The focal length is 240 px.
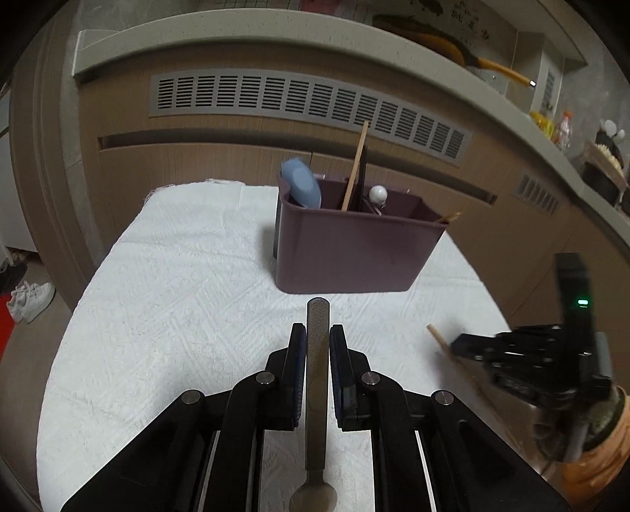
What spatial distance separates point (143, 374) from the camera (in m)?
0.155

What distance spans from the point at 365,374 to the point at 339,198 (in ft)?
0.756

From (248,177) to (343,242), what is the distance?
26.4 centimetres

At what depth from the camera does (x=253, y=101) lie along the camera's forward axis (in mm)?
309

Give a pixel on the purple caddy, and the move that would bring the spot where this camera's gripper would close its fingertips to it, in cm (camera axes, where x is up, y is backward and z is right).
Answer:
(354, 252), offset (4.8, -10.8, 3.9)

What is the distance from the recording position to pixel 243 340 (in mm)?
209

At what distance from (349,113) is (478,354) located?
37.8 centimetres

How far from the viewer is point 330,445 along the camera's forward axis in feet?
0.495

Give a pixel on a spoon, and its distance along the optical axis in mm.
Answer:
(317, 378), 109 mm

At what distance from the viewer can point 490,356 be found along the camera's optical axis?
6.52 inches

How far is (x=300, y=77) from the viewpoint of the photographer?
0.289m

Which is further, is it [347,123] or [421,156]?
[421,156]

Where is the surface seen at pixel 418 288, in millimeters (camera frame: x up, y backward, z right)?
(-31, -314, 143)

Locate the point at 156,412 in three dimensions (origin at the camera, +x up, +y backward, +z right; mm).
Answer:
(-116, -135, -126)

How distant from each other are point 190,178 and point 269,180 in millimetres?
151

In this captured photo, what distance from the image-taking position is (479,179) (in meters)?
0.415

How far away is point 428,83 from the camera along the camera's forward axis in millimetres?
287

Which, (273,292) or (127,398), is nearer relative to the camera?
(127,398)

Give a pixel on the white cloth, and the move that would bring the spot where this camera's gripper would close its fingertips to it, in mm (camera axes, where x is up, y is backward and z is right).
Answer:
(165, 299), offset (0, -87, -157)

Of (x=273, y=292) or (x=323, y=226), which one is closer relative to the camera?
(x=323, y=226)
